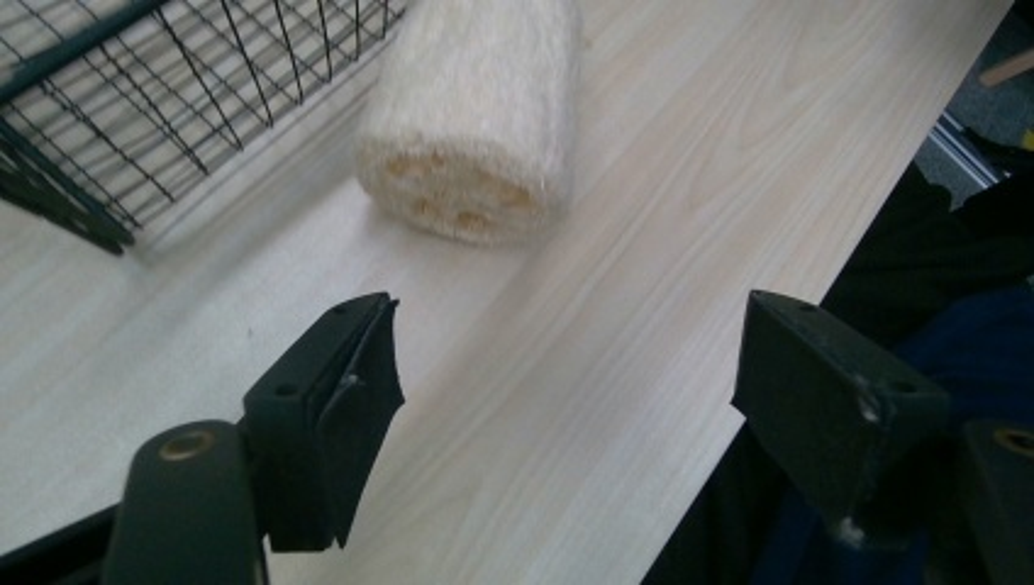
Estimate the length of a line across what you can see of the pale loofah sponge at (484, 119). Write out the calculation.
True size ≈ 5.8 cm
Edge pixels: (363, 113), (570, 124)
Size in the image = sqrt((570 - 363)^2 + (124 - 113)^2) = 207 px
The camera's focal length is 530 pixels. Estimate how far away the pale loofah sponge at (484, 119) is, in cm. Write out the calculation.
Distance from the camera = focal length * true size / size in the image = 530 * 5.8 / 207 = 14.9 cm
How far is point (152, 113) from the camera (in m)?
0.175
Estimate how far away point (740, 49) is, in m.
0.243
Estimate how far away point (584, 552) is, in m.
0.189
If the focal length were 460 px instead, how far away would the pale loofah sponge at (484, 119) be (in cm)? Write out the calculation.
Distance from the camera = focal length * true size / size in the image = 460 * 5.8 / 207 = 12.9 cm
